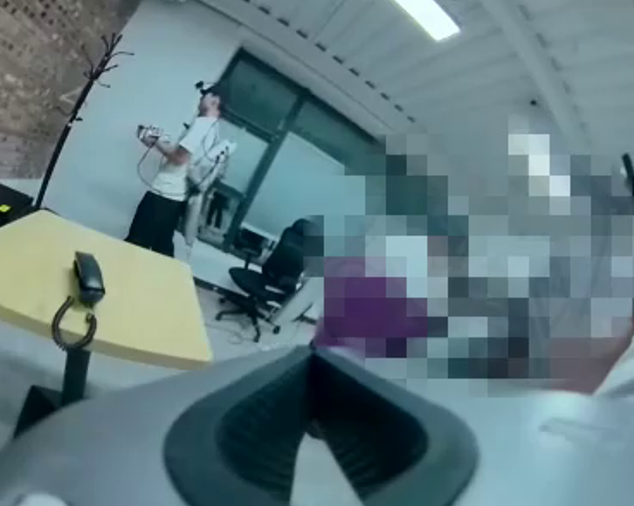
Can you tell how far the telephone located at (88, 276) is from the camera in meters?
0.43 metres.
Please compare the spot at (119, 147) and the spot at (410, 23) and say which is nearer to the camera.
The spot at (410, 23).
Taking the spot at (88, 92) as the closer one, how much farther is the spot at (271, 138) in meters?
1.55 metres.
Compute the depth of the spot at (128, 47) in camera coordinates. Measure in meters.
1.70 metres.
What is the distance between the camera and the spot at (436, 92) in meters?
2.18 metres.
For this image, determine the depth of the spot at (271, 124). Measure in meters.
2.78 metres.
